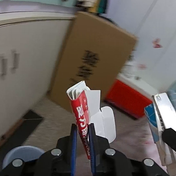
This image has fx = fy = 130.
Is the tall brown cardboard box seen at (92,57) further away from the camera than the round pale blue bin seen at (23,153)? yes
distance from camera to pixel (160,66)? 1352 mm
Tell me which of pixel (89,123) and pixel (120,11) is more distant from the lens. pixel (120,11)
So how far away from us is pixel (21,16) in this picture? 388 mm
